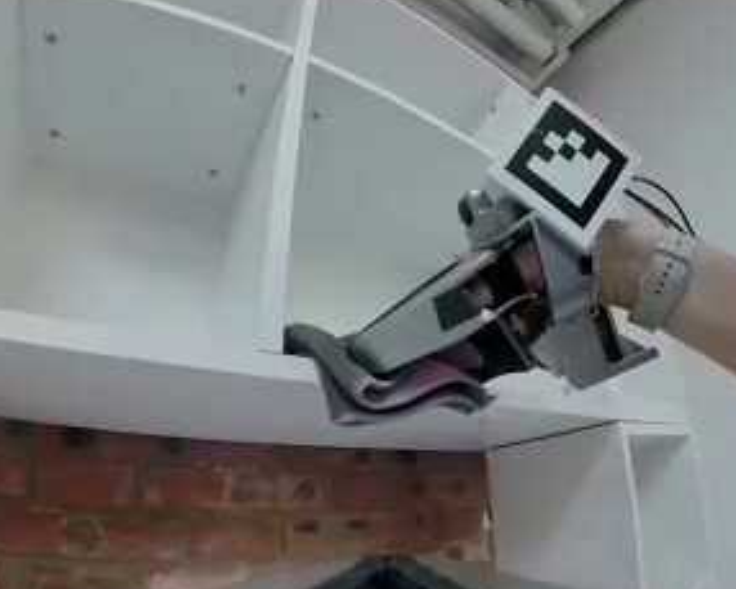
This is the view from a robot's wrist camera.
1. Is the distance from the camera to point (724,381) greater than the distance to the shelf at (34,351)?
Yes
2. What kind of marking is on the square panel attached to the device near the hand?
A black and white marker pattern
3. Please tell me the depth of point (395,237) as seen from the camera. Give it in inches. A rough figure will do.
It's about 24 in away.
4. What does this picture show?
A hand wearing a watch holds a gripper device that is pressing on a folded grey and purple cloth at the edge of a white shelf unit, with a brick wall below.
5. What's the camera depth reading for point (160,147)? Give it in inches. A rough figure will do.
Maybe 17 in.
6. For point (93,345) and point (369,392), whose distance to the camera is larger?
Farther: point (369,392)
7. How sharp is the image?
Somewhat soft and blurry
